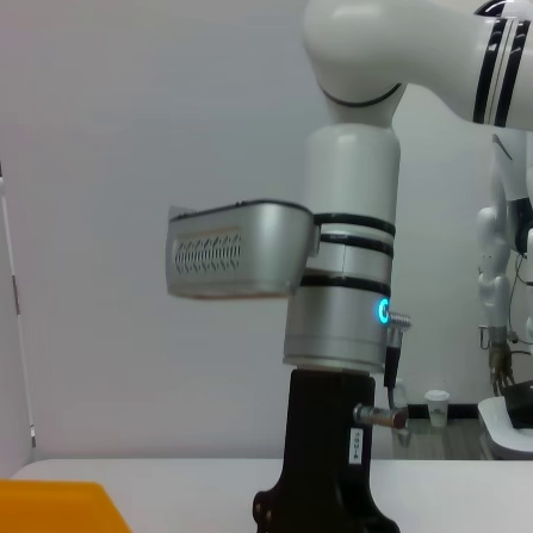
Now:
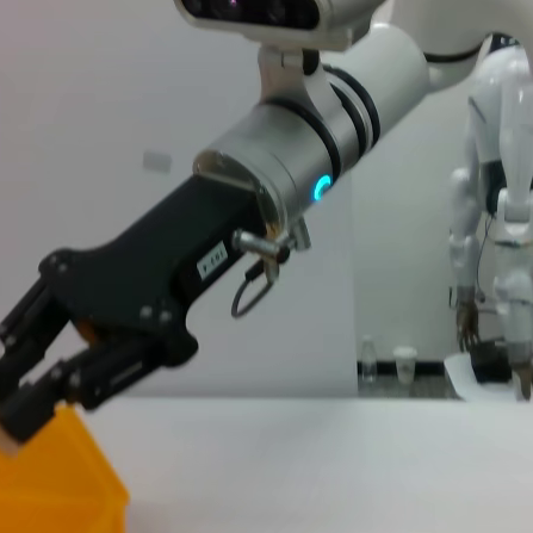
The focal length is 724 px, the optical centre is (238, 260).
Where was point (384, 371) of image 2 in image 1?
[416, 415]
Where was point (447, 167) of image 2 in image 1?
[474, 203]
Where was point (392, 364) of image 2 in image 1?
[424, 407]
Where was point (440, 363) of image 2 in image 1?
[474, 406]
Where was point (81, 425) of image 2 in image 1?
[107, 497]
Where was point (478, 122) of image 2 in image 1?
[504, 160]
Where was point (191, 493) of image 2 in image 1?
out of view
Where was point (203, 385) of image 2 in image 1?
[231, 443]
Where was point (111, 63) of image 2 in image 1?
[135, 121]
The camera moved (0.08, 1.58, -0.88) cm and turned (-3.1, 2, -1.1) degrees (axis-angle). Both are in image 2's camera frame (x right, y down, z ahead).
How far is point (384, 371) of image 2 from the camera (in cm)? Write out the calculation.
In image 1: (416, 415)
Lens distortion: small
Without the rotation = (416, 415) rotated by (3.1, -2, 1.1) degrees = (385, 376)
Disparity in y = 376 − 371 = 5 px, too small to triangulate
Estimated depth ≈ 289.4 cm
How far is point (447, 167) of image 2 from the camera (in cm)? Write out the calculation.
In image 1: (474, 203)
Lens distortion: small
Without the rotation = (474, 203) rotated by (3.1, -2, 1.1) degrees = (449, 168)
Disparity in x = 449 − 447 = 2 px, too small to triangulate
Estimated depth ≈ 258.9 cm
